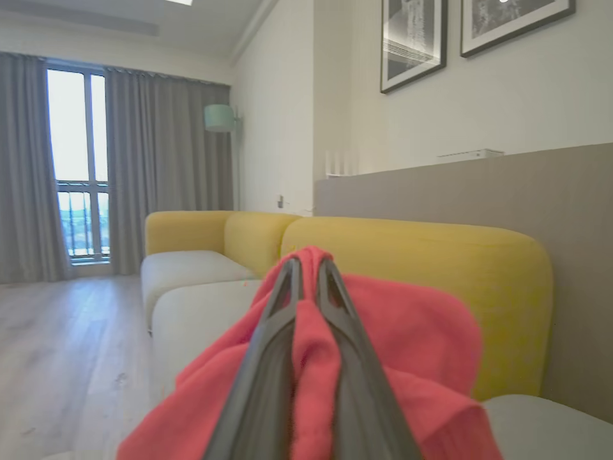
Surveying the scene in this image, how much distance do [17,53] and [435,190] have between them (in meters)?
3.594

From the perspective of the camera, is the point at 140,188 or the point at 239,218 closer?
the point at 239,218

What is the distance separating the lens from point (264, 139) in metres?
2.651

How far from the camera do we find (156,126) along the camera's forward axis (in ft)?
10.573

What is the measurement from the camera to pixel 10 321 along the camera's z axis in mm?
1839

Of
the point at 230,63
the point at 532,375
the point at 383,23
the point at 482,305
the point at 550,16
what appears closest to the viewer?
the point at 482,305

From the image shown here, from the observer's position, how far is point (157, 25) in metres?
2.806

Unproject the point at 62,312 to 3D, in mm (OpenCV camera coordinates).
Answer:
(-1637, 554, 2024)

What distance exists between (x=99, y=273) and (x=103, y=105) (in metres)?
1.668

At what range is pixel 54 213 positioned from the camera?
2.843 meters

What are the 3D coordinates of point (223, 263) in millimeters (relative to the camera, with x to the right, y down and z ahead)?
(-526, 214, 1968)

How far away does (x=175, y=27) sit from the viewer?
2.838m

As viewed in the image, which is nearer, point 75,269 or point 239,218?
point 239,218

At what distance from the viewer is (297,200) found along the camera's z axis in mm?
2138

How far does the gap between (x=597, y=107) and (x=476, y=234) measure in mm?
626

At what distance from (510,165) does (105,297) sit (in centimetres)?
270.5

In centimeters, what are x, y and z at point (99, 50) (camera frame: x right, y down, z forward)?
(-192.4, -167.3, 289.1)

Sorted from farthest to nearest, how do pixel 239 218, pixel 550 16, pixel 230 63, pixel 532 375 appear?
pixel 230 63, pixel 239 218, pixel 550 16, pixel 532 375

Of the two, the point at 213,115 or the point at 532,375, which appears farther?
the point at 213,115

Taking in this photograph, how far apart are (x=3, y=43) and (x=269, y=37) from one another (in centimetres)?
228.7

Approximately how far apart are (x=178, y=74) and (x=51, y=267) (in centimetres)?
224.1

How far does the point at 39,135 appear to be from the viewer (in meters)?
2.768

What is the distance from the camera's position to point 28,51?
8.689 feet
